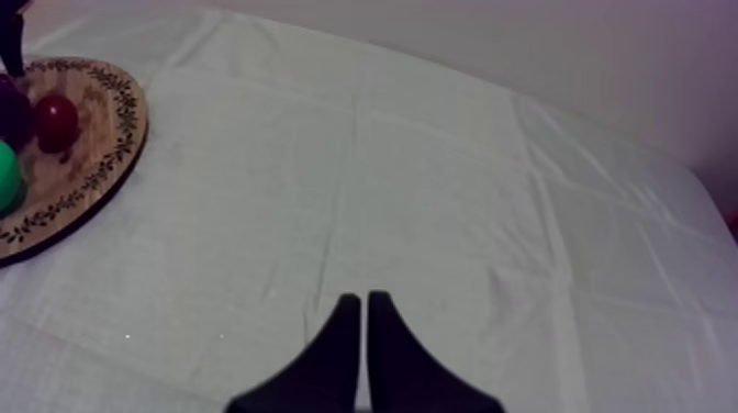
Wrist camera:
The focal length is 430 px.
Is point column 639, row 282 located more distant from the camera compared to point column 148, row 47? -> No.
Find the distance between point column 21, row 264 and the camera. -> Approx. 9.5 in.
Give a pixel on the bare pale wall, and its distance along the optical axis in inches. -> column 548, row 56, 22.5 in
